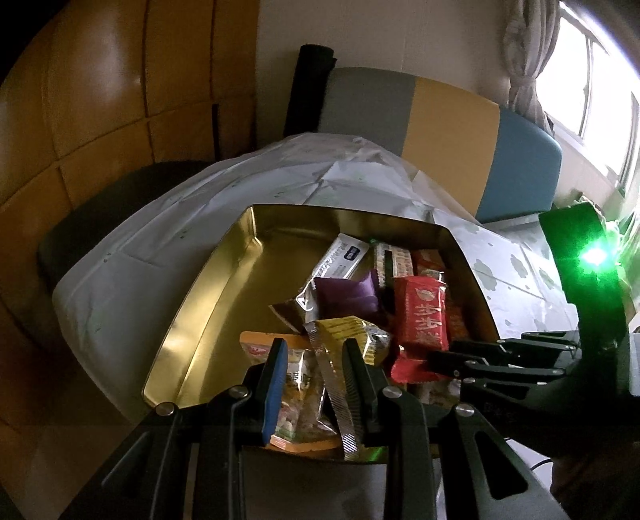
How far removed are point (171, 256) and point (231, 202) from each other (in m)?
0.155

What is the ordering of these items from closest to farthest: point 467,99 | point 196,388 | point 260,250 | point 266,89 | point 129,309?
point 196,388, point 129,309, point 260,250, point 467,99, point 266,89

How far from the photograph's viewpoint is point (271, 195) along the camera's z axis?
436 mm

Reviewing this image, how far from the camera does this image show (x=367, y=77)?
29.84 inches

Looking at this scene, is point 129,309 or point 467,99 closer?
point 129,309

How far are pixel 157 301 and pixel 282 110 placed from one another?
1.358 metres

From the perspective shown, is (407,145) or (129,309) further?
(407,145)

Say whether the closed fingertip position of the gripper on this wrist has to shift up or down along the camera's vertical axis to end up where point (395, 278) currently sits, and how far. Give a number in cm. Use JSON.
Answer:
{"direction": "up", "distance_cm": 3.6}

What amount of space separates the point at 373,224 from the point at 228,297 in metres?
0.204

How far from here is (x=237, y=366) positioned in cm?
20.3

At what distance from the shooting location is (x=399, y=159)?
2.798 feet

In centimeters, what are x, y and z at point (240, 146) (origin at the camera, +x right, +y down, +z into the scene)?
(-41.7, -75.3, 120.8)

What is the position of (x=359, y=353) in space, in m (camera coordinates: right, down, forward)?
(0.020, 0.033, 0.104)

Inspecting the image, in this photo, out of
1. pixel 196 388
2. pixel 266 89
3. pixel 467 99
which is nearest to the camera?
pixel 196 388

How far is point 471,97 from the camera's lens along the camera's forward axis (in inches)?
24.80

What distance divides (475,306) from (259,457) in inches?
9.56

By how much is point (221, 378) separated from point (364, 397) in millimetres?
159

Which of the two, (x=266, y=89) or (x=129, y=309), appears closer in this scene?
(x=129, y=309)

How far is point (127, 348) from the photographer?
0.199 m

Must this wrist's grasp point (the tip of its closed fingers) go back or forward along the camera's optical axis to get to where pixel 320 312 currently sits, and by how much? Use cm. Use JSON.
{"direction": "forward", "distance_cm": 9.7}

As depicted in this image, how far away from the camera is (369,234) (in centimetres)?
32.5

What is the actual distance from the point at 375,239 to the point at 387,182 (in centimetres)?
34.0

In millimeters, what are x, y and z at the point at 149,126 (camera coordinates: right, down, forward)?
(-612, -566, 626)

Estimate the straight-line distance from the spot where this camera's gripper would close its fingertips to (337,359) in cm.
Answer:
5.7

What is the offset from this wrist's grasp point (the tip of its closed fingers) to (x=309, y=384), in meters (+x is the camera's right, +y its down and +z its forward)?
(-0.003, 0.044, 0.042)

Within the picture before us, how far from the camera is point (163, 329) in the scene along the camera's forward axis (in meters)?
0.224

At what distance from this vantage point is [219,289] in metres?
0.257
